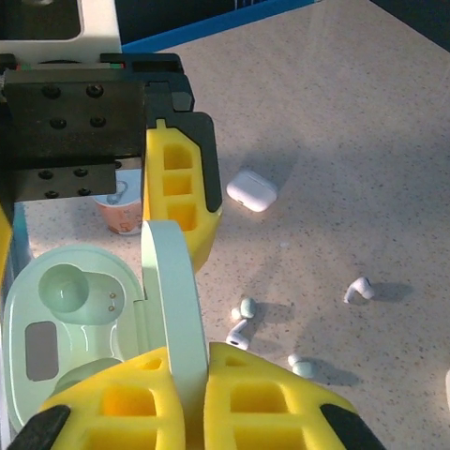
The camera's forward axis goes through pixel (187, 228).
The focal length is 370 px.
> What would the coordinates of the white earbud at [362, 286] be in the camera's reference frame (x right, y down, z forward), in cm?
(17.8, 5.9, 37.3)
